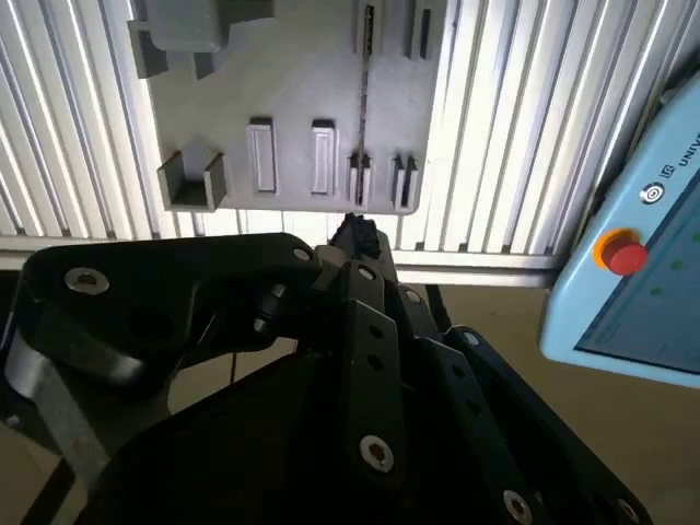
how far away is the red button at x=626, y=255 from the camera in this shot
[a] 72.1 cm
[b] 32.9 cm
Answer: [b] 32.9 cm
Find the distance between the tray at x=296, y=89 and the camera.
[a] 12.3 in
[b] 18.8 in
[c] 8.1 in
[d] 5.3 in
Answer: [a] 12.3 in
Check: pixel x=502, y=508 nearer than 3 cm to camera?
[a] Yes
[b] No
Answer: [b] No
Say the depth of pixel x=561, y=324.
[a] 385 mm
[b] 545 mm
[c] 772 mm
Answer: [a] 385 mm
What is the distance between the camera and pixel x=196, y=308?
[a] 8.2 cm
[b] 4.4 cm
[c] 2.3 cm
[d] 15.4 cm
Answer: [a] 8.2 cm
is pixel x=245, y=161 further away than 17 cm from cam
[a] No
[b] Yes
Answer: [b] Yes
